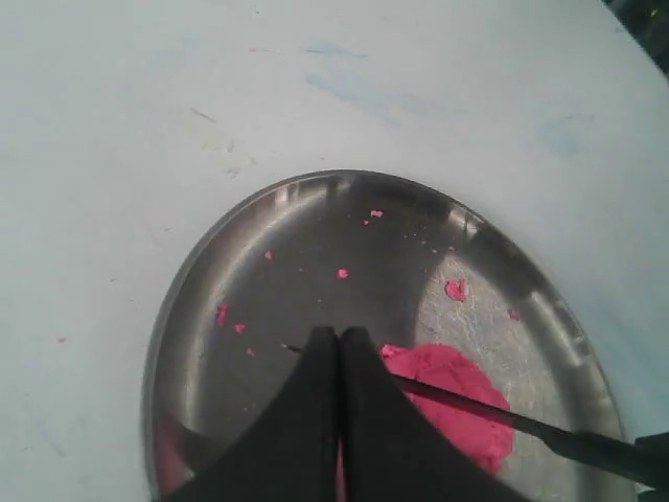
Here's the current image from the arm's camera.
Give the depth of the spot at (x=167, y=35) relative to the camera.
roughly 316 millimeters
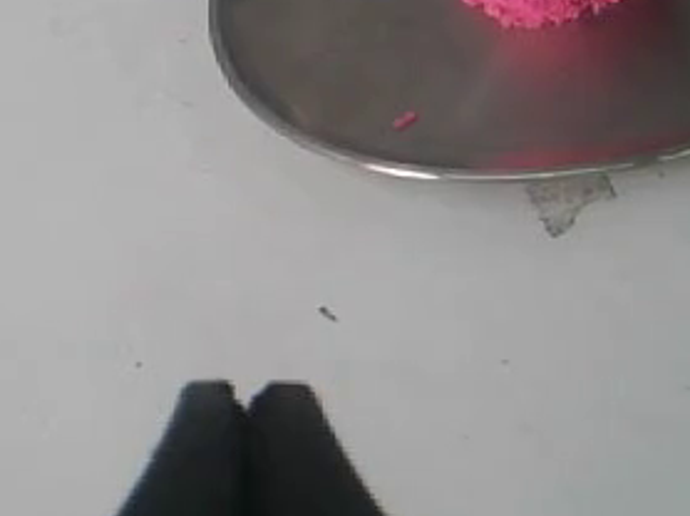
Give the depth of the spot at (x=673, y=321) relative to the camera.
roughly 306 millimeters
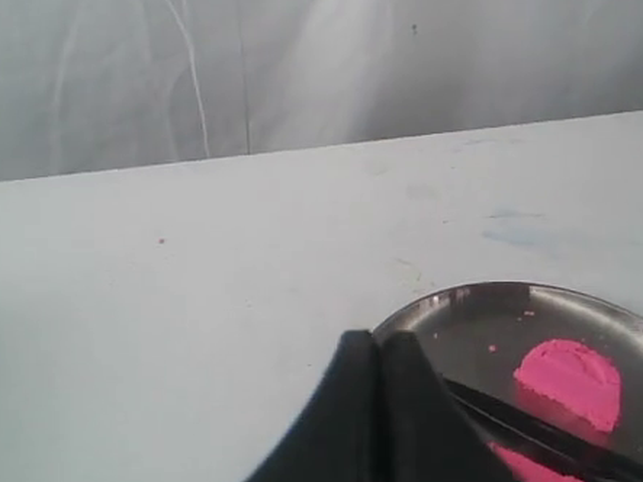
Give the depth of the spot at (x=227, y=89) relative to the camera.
roughly 838 millimeters
